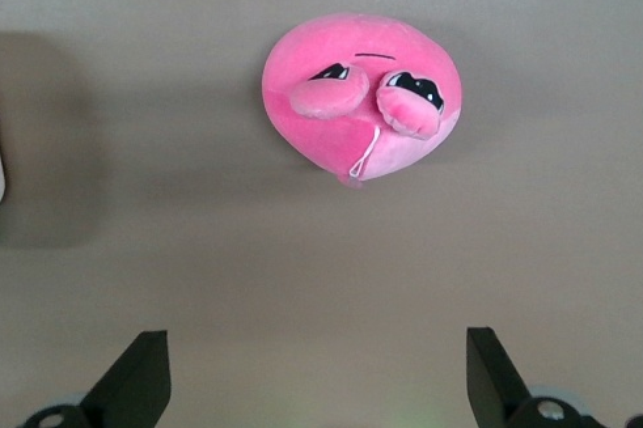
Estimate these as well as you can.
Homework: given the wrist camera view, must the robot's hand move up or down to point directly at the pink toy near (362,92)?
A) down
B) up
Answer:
B
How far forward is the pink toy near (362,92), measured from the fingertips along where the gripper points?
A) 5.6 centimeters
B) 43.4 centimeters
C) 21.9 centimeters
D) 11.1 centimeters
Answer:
C
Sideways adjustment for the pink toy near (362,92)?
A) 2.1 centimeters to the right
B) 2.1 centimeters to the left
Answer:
A
